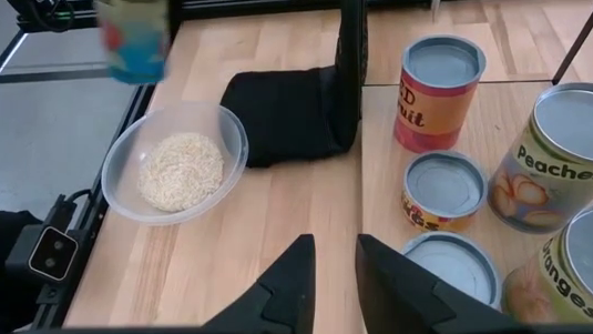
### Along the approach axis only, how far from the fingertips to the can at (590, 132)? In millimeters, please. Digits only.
127

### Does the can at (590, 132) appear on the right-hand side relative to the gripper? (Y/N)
Y

